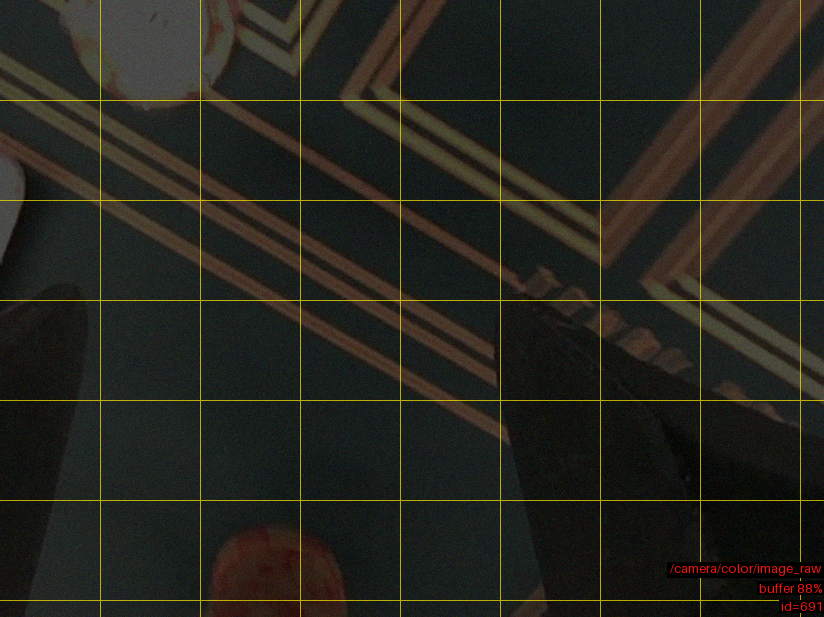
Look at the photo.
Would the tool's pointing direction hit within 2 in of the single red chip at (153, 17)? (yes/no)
yes

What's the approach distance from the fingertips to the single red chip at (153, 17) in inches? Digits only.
3.0

